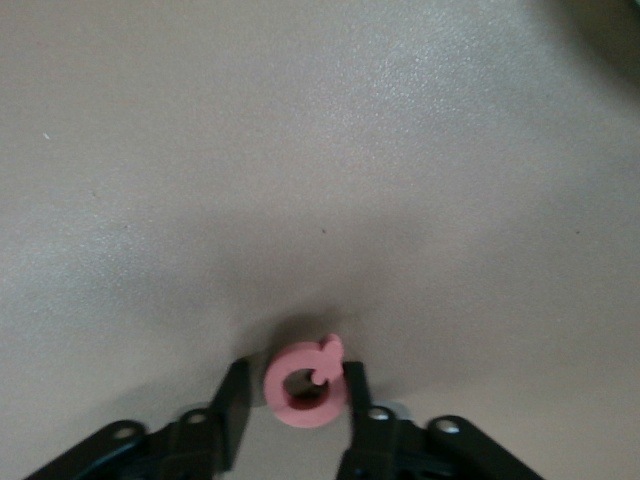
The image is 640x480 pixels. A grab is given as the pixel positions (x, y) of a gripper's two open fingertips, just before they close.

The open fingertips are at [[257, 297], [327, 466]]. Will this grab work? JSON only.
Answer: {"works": true}

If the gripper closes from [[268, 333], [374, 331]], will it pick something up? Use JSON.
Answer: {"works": false, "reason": "slips"}

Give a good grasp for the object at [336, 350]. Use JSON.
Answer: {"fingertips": [[239, 375], [366, 377]]}

